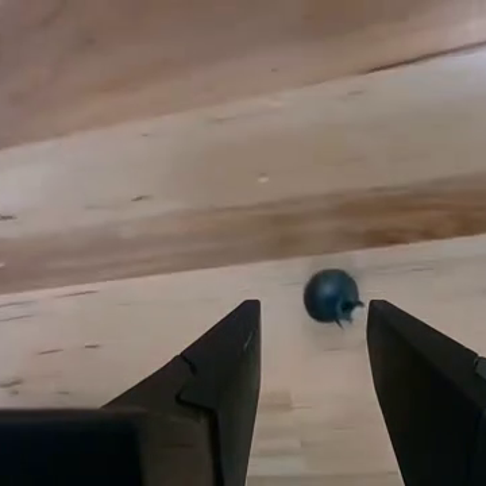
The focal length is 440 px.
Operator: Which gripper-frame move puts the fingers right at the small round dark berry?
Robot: right by 0.3 centimetres, then up by 0.2 centimetres, then forward by 1.2 centimetres
